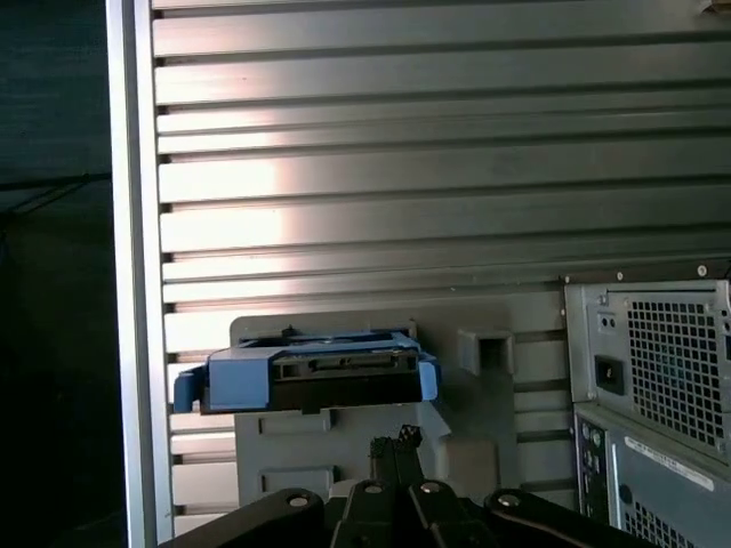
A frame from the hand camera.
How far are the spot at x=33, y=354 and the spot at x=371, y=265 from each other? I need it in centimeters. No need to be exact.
116 centimeters.
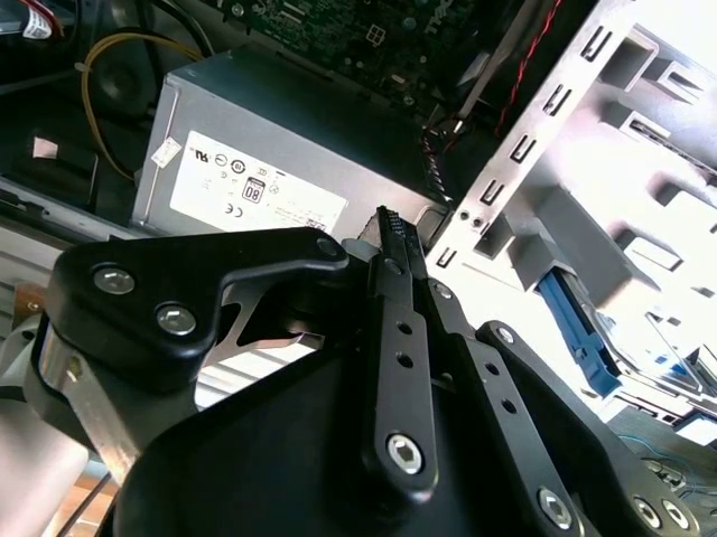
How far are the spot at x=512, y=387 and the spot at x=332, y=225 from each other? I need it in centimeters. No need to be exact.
15 centimeters.
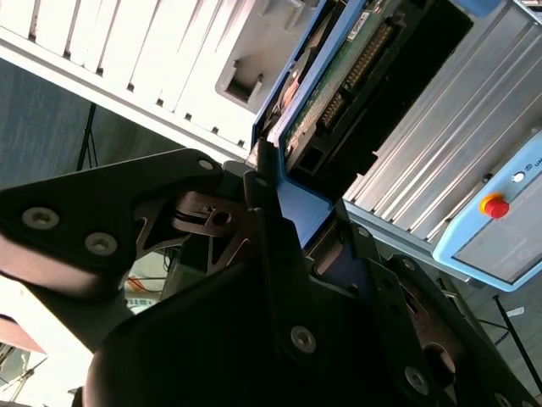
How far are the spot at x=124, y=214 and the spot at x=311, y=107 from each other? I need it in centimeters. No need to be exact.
9 centimeters.
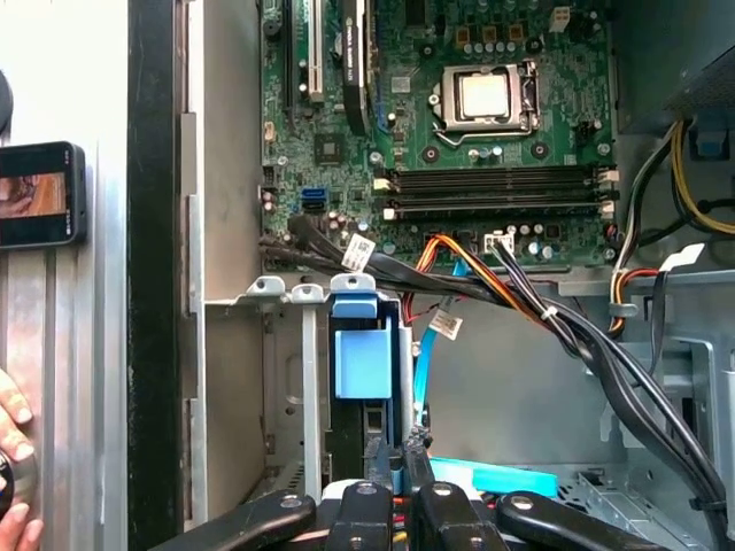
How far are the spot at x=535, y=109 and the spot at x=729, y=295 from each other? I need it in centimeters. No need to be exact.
17 centimeters.
